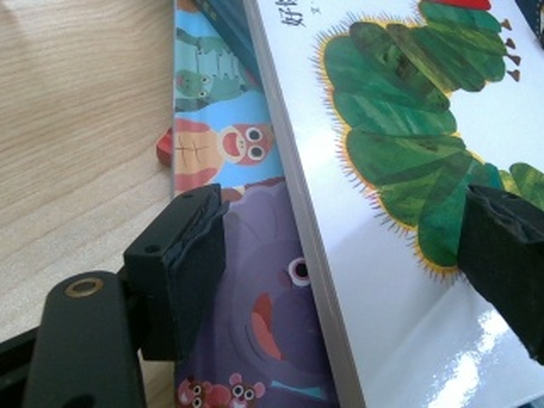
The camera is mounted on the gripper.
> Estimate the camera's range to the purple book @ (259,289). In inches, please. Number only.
4
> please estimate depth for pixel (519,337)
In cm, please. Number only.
7
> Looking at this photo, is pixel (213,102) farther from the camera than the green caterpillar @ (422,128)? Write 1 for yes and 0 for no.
1
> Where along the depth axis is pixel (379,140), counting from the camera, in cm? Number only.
10
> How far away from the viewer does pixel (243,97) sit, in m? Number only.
0.13
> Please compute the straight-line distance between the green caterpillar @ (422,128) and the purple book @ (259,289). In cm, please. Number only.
7
